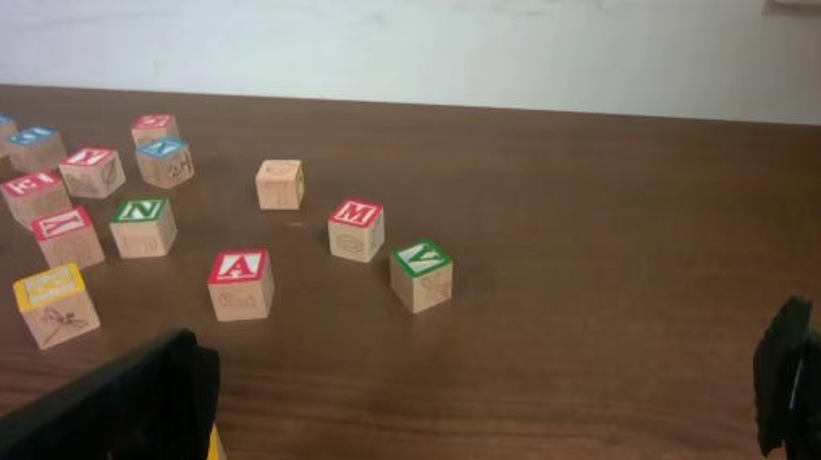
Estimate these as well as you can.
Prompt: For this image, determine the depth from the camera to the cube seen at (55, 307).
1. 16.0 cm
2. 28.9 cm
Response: 2

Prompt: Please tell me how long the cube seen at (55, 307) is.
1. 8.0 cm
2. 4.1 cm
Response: 2

